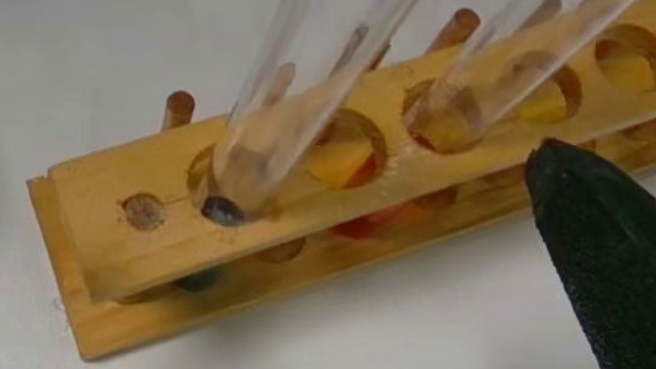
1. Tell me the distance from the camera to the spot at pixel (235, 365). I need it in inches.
Looking through the camera, the spot at pixel (235, 365) is about 10.4 inches away.
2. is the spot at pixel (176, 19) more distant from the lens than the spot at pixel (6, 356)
Yes
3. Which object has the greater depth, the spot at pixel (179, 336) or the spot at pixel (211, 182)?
Ranking the spot at pixel (179, 336) and the spot at pixel (211, 182) by depth, the farther comes out as the spot at pixel (179, 336).
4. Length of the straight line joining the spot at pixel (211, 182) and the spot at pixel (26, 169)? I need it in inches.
Going straight from the spot at pixel (211, 182) to the spot at pixel (26, 169) covers 4.4 inches.
